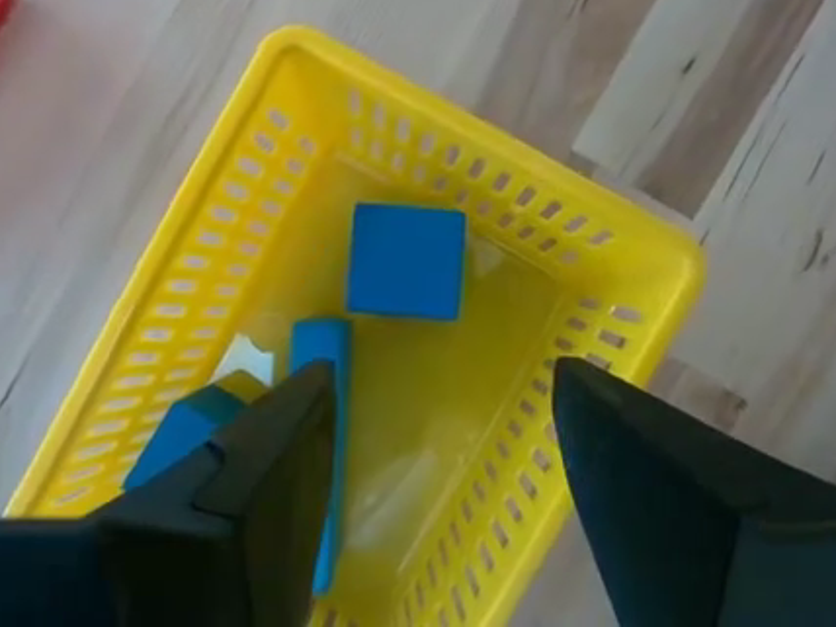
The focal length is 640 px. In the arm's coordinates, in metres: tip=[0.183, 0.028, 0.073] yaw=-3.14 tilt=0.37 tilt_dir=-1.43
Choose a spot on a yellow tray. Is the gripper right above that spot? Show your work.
Yellow tray: at (624, 245)
Spot straight below the gripper: (444, 346)
Gap right in the image ≈ 0.042 m
Gap up in the image ≈ 0.028 m
Image right, in the arm's axes = (cos(yaw), sin(yaw)) = (cos(-3.14), sin(-3.14)) = (-1.000, -0.002)
Image up, in the arm's axes = (-sin(yaw), cos(yaw)) = (0.002, -1.000)
Move = gap right × image right + gap up × image up = 0.042 × (-1.000, -0.002) + 0.028 × (0.002, -1.000) = (-0.042, -0.028) m
Goal = tip + move = (0.183, 0.028) + (-0.042, -0.028) = (0.141, 0.000) m
Distance to move = √((-0.042)² + (-0.028)²) = 0.050 m
Lined up (within 0.02 m)? 0.050 ≥ 0.02, so no
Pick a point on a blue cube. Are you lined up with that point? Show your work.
Blue cube: at (407, 260)
Spot straight below the gripper: (444, 346)
Gap right in the image ≈ -0.011 m
Gap up in the image ≈ 0.025 m
Image right, in the arm's axes = (cos(yaw), sin(yaw)) = (cos(-3.14), sin(-3.14)) = (-1.000, -0.002)
Image up, in the arm's axes = (-sin(yaw), cos(yaw)) = (0.002, -1.000)
Move = gap right × image right + gap up × image up = -0.011 × (-1.000, -0.002) + 0.025 × (0.002, -1.000) = (0.011, -0.025) m
Goal = tip + move = (0.183, 0.028) + (0.011, -0.025) = (0.194, 0.003) m
Distance to move = √(0.011² + (-0.025)²) = 0.027 m
Lined up (within 0.02 m)? 0.027 ≥ 0.02, so no
